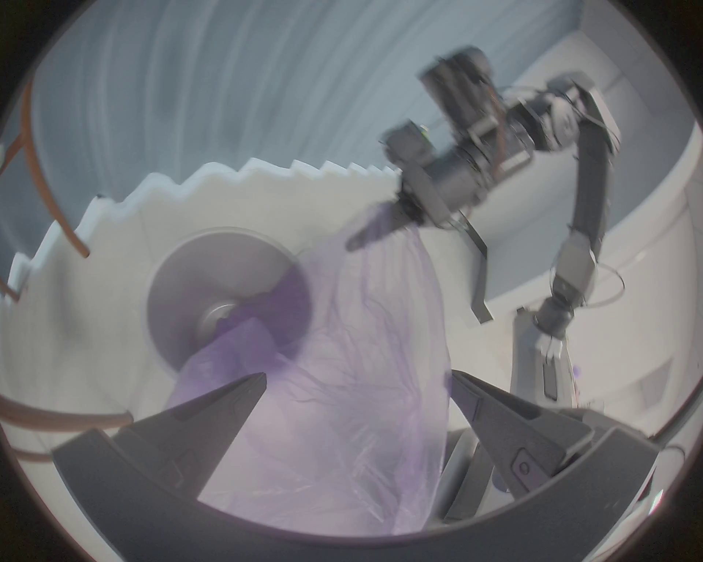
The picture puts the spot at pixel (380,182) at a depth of 1144mm.
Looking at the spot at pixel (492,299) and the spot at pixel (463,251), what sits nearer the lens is the spot at pixel (492,299).
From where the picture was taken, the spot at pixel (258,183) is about 640mm away.
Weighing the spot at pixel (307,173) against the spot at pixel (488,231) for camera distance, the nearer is the spot at pixel (307,173).
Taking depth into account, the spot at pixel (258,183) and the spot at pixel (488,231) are 1963mm apart.
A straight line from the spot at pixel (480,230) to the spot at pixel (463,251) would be 576mm long.
